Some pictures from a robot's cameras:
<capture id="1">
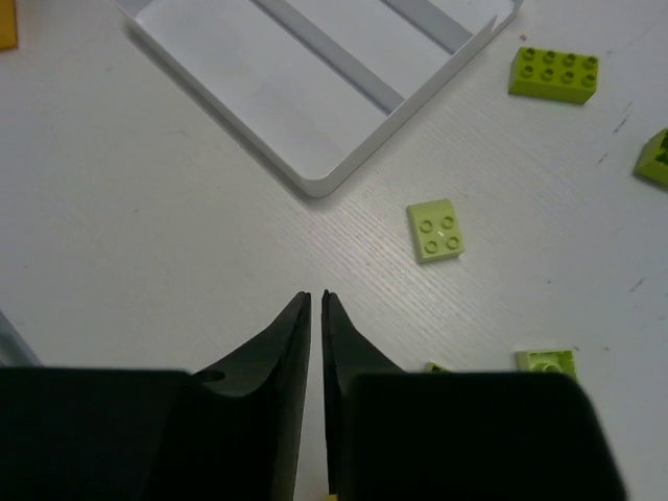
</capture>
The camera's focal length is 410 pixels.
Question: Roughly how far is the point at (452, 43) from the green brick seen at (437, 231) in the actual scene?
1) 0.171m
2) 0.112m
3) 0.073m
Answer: 1)

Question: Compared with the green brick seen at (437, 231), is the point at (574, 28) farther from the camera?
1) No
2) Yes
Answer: 2)

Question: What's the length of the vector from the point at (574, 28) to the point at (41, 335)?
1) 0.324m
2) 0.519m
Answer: 2)

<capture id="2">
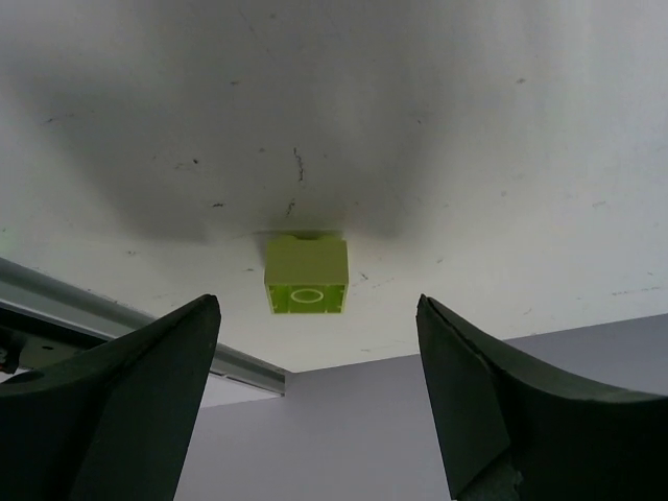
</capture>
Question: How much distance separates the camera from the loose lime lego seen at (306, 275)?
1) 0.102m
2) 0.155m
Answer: 2)

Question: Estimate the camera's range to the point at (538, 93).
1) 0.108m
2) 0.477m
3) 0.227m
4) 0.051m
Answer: 1)

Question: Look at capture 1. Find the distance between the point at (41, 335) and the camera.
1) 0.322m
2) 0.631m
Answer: 1)

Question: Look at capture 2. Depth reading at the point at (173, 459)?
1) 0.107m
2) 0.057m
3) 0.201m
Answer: 1)

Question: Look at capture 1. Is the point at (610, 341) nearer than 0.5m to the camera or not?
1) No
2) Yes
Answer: 2)

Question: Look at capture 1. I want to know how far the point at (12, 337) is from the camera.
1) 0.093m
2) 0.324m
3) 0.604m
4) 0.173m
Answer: 2)

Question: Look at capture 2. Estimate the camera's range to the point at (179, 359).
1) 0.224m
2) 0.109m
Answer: 2)

